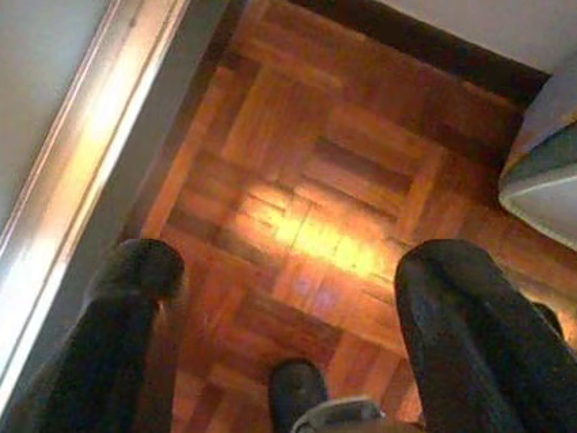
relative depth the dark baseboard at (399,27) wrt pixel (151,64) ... 0.108m
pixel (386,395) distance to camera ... 0.642m
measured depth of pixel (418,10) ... 0.597m
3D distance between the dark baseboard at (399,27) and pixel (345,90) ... 0.091m
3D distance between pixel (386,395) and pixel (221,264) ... 0.245m
